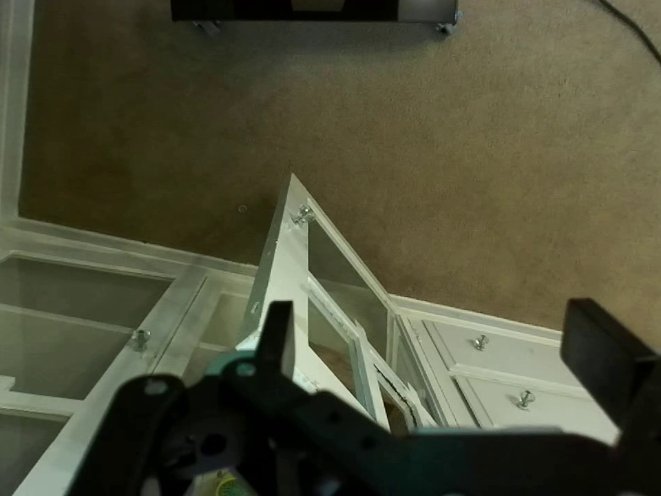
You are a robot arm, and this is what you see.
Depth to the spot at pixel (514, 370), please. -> 1087 mm
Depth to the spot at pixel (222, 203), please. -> 1241 mm
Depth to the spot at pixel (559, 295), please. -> 1334 mm
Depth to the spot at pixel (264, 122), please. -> 1178 mm
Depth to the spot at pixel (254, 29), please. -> 1115 mm
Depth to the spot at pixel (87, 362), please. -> 835 mm
